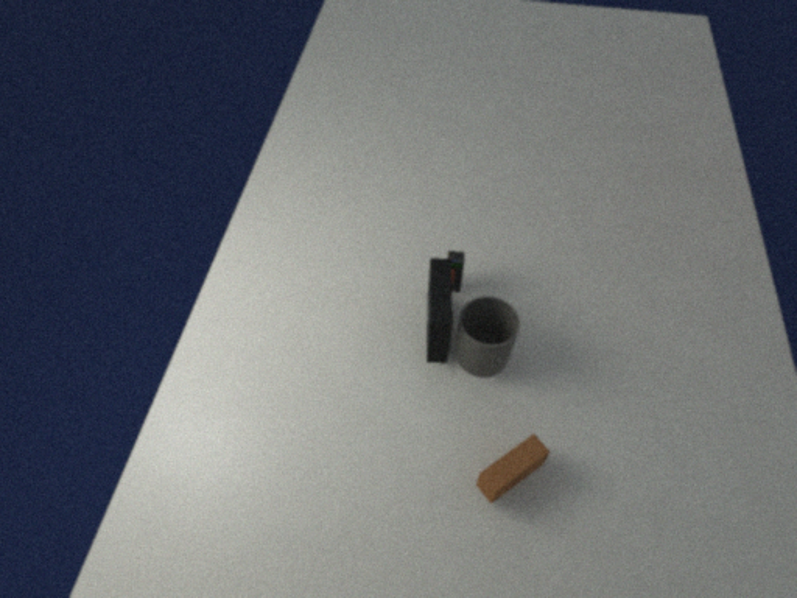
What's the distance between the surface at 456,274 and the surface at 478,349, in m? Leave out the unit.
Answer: 0.185
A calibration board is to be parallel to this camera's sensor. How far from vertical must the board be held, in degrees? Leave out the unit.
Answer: 54
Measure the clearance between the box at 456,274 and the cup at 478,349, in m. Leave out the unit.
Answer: 0.088
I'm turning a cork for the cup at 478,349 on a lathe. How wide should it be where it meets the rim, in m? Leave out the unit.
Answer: 0.091
